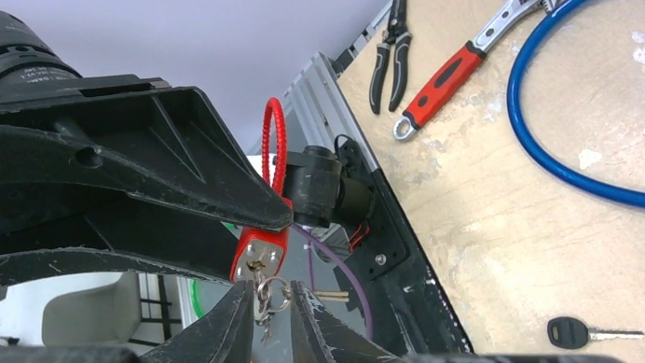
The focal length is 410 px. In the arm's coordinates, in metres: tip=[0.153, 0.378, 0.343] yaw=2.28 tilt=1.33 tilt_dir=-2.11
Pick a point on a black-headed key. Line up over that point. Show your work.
Black-headed key: pixel (570, 334)
Spot straight below the gripper: (583, 332)
Error right in the image: about -0.009 m
Error up in the image: about -0.001 m
Image right, in the arm's axes = (cos(yaw), sin(yaw)) = (cos(2.28), sin(2.28)) = (-0.651, 0.759)
Image up, in the arm's axes = (-sin(yaw), cos(yaw)) = (-0.759, -0.651)
Move = error right * image right + error up * image up = -0.009 * (-0.651, 0.759) + (-0.001) * (-0.759, -0.651) = (0.007, -0.006) m
Target = tip + move = (0.153, 0.378) + (0.007, -0.006) = (0.160, 0.372) m
Length of the move = sqrt(0.007^2 + (-0.006)^2) = 0.009 m
Lined up before moving (within 0.02 m)? 0.009 < 0.02, so yes
